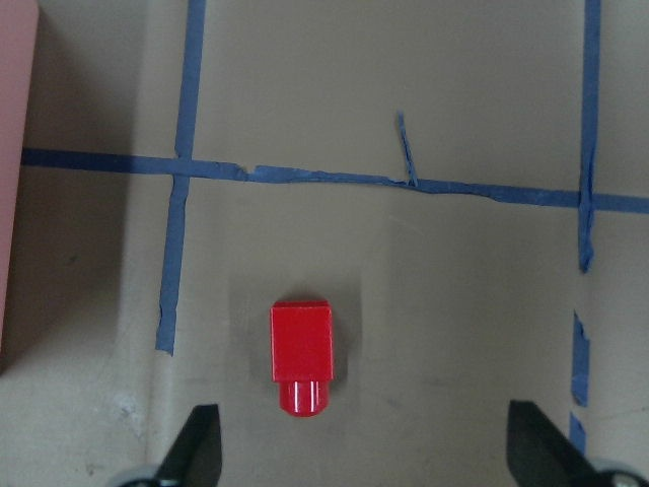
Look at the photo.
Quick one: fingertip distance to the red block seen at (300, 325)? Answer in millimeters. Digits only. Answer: 84
